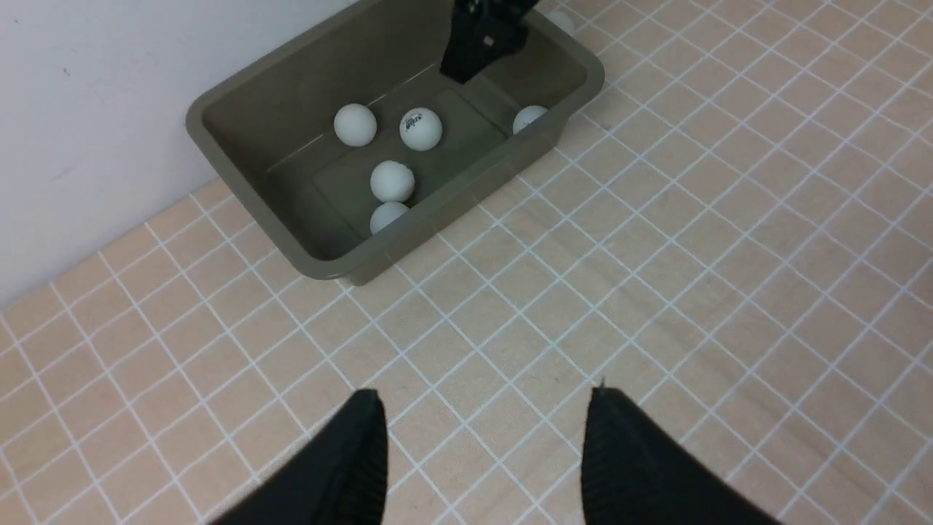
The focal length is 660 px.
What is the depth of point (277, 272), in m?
0.583
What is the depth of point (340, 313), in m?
0.559
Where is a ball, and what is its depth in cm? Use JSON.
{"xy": [354, 121], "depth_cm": 61.7}
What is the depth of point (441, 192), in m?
0.502
